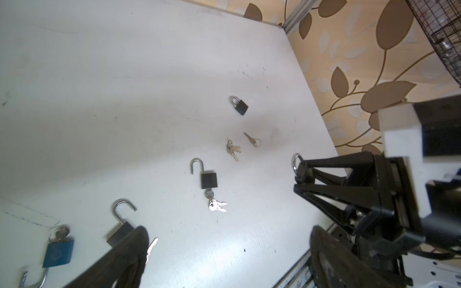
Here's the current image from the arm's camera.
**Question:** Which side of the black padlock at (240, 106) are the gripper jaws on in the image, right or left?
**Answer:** left

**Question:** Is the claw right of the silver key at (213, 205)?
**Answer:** Yes

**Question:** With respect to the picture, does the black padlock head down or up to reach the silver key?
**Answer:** down

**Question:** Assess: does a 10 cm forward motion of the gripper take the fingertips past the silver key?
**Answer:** No

